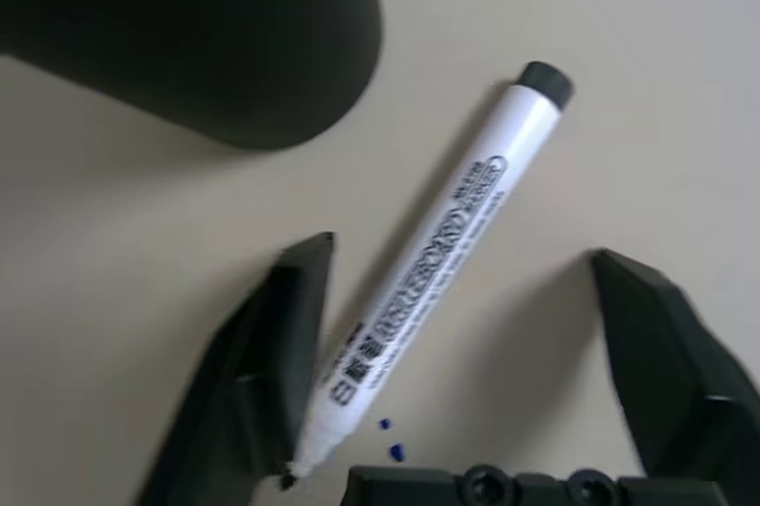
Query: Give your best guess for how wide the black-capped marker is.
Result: 14 mm
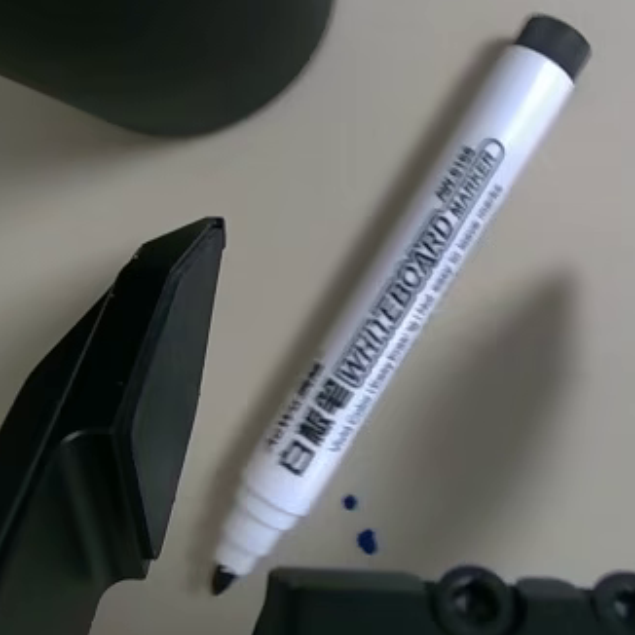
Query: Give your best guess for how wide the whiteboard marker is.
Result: 14 mm
